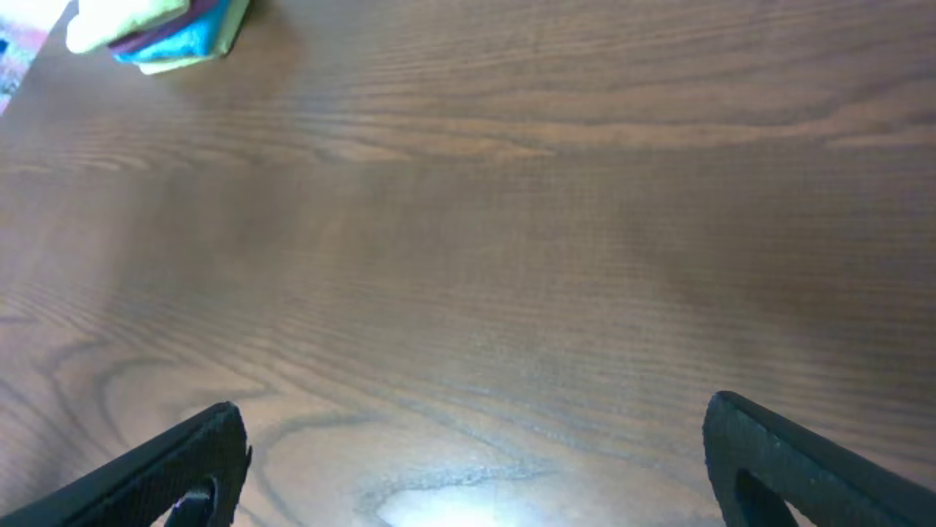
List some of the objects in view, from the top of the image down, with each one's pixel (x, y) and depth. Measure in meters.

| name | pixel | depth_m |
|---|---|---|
| folded colorful towel | [198, 38] | 0.495 |
| folded colorful towel | [135, 41] | 0.516 |
| folded colorful towel | [158, 66] | 0.571 |

